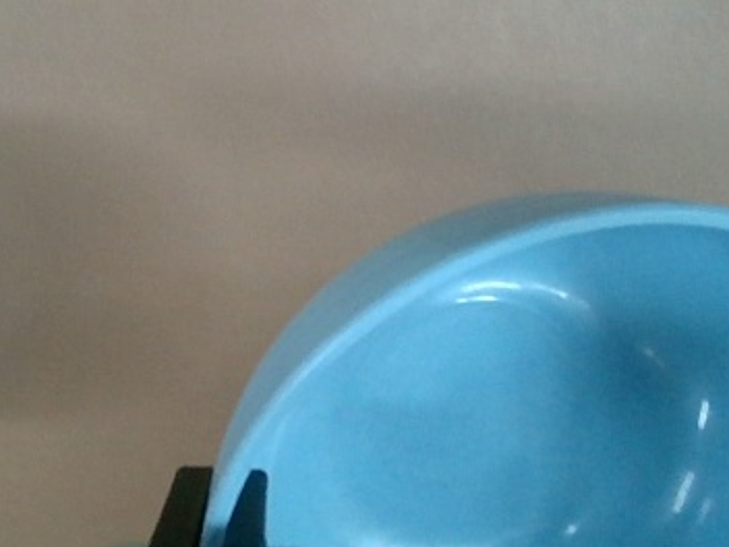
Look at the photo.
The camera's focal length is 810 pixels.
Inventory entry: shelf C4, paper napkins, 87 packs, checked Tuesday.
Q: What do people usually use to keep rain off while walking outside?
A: An umbrella
Q: farther from camera: the point at 624,471 or the point at 564,121?
A: The point at 564,121.
Q: Could you check which is nearer to the camera, the point at 469,245 or the blue bowl at 595,461?
A: The point at 469,245.
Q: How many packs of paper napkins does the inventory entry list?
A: 87 packs
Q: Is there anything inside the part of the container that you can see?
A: No, the part in view looks empty.
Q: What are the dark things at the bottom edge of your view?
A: They look like the tips of your gripper's fingers.
Q: is the point at 464,262 more distant from the lens than the point at 502,110
(Y/N)
A: N.
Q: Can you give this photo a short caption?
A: Gripper at the rim of a blue bowl
Q: Okay, how far behind the point at 400,326 does the point at 54,498 sit?
A: 20.6 cm.
